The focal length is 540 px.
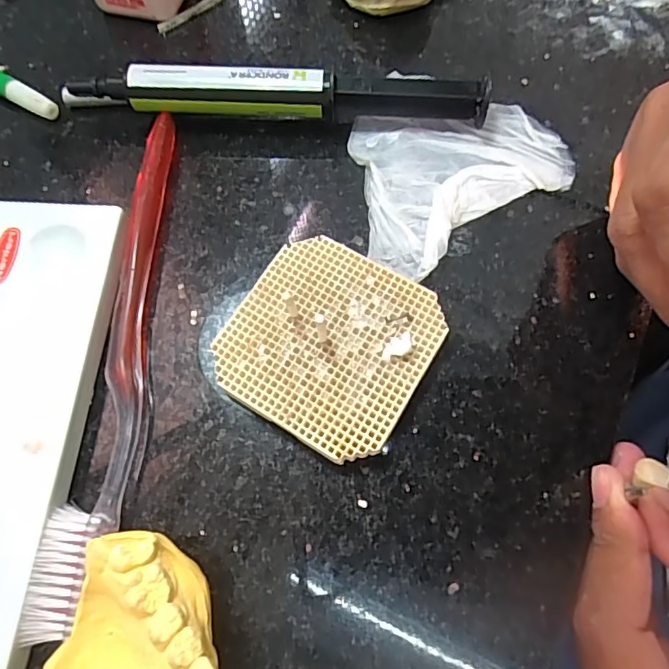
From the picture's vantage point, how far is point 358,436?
17.1 cm

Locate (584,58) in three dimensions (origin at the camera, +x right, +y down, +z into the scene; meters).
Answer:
(0.109, -0.120, 0.235)

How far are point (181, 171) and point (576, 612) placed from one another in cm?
20.6

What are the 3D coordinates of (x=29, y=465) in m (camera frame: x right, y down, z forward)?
(-0.095, 0.041, 0.167)

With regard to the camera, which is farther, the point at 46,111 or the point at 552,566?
the point at 46,111

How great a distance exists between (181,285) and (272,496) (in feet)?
0.28

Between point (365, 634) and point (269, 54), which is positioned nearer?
point (365, 634)

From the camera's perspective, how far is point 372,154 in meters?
0.22

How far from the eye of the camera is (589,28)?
0.789 ft

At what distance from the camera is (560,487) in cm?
17.2

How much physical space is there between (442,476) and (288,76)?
0.16 meters

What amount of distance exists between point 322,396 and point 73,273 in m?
0.10

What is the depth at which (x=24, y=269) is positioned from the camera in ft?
0.63

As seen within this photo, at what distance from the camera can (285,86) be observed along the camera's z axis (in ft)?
0.68

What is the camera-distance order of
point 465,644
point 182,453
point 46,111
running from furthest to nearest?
point 46,111 > point 182,453 > point 465,644

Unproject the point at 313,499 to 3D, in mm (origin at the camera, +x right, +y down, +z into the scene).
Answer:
(-7, 53, 173)

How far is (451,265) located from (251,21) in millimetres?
150

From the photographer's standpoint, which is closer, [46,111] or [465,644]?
[465,644]

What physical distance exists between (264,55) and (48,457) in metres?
0.19

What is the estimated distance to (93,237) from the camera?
0.644 feet

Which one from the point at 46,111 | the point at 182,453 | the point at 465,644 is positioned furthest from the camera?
the point at 46,111

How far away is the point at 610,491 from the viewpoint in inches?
6.35

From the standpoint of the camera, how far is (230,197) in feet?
0.70
